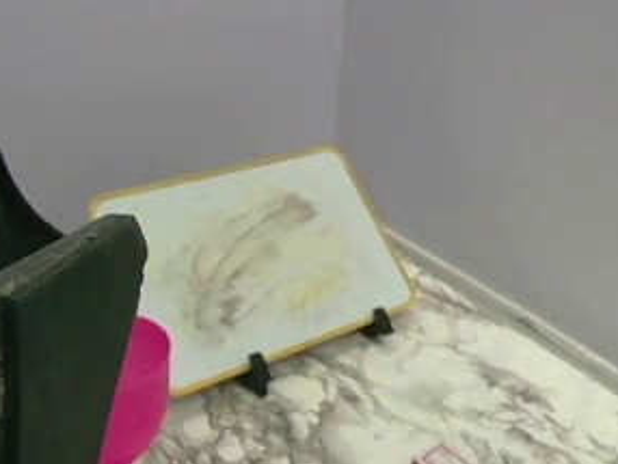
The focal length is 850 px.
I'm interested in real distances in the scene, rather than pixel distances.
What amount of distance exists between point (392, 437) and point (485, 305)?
9.81 inches

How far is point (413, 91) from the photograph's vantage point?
3.364 feet

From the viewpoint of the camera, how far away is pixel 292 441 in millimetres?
792

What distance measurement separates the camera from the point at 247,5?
99.0cm

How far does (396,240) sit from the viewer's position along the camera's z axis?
1108 millimetres

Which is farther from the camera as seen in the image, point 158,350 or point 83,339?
point 158,350

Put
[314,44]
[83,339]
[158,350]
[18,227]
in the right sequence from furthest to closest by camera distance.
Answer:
[314,44] → [158,350] → [18,227] → [83,339]

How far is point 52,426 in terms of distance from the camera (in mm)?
121

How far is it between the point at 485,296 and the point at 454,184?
0.14 m

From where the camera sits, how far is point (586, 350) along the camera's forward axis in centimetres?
91.5

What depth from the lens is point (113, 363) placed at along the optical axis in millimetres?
143

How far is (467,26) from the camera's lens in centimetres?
92.0

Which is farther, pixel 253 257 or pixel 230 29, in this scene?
pixel 230 29

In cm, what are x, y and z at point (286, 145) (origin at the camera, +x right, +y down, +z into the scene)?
(-2.8, -11.4, 112.6)

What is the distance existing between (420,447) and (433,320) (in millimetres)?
194

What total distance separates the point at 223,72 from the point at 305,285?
286mm

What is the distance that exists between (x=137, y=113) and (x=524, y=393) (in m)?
0.51

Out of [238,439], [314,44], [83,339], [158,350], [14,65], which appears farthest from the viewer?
[314,44]

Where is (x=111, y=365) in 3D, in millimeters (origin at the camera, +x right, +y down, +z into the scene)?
(-30, 20, 142)

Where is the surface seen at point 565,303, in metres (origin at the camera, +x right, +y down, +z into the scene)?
(0.284, 0.080, 0.934)

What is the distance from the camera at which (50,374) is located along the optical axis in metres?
0.12

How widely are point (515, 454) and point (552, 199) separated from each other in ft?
0.90
